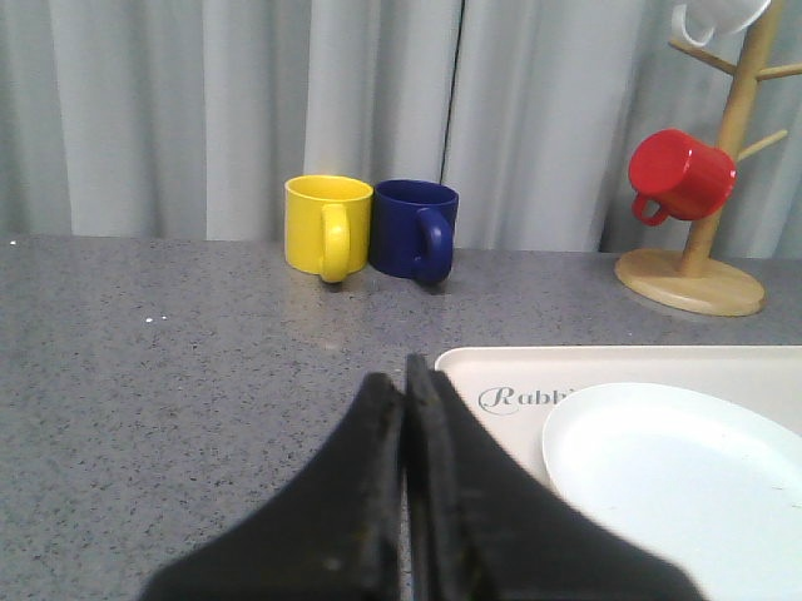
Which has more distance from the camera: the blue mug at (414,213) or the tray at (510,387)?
The blue mug.
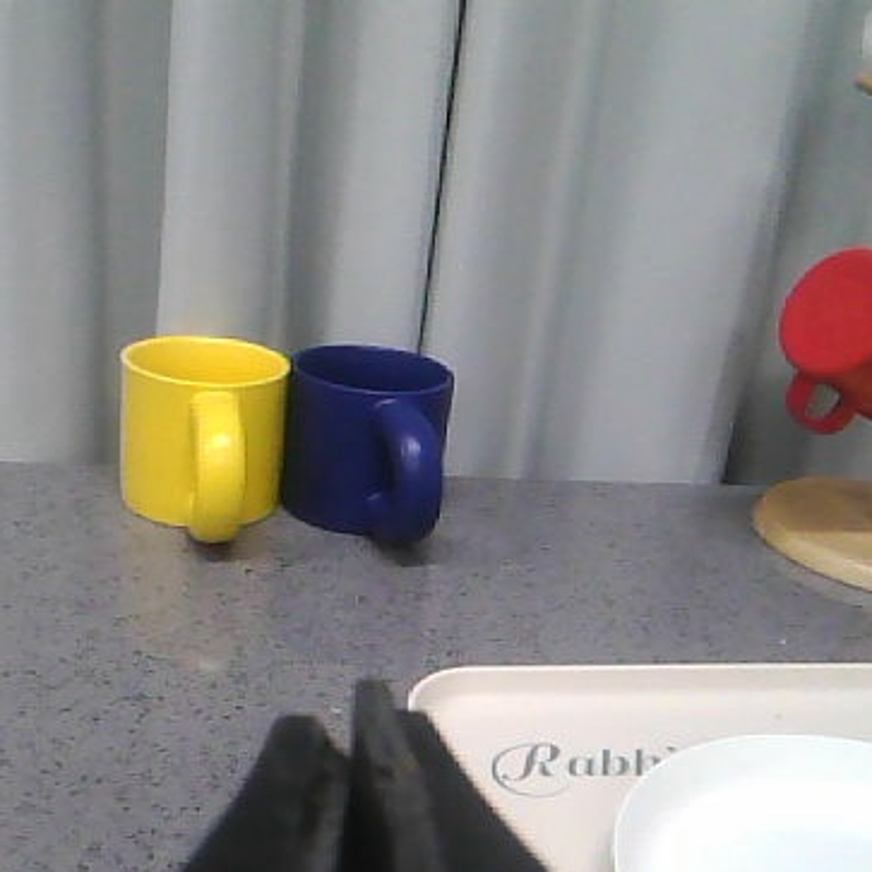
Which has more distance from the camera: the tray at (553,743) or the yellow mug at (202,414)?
The yellow mug.
